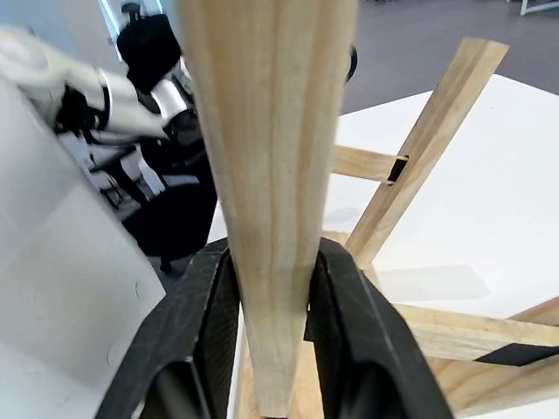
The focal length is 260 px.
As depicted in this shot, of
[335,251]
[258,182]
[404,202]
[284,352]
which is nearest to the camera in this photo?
[258,182]

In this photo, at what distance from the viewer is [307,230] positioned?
0.065 m

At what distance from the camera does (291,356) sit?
0.106 meters

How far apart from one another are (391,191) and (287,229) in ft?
0.576

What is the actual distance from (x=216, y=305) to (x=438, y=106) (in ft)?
0.625

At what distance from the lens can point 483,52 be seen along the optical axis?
0.143 metres

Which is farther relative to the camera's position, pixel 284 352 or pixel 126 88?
pixel 126 88

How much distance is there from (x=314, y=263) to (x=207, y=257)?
0.032 m

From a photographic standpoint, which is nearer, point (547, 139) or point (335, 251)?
point (335, 251)

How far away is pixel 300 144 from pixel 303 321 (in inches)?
2.47

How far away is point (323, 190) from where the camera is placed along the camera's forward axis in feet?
0.198

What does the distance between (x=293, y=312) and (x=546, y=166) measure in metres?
0.479

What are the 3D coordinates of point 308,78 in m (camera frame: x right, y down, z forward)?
(0.005, -0.025, 0.045)

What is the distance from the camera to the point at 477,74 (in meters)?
0.148

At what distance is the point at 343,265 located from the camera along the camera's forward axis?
71 millimetres

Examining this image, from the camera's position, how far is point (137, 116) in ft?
1.115

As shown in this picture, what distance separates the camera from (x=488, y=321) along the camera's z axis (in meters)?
0.128

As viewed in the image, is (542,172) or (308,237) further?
(542,172)

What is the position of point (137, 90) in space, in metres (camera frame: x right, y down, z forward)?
(-0.179, -0.175, 0.342)

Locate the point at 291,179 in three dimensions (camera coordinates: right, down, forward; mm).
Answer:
(3, -10, 57)

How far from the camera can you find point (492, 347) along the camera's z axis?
0.136 meters

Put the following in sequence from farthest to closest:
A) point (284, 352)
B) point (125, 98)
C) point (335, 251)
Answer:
point (125, 98), point (284, 352), point (335, 251)

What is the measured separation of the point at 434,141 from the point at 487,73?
44 millimetres
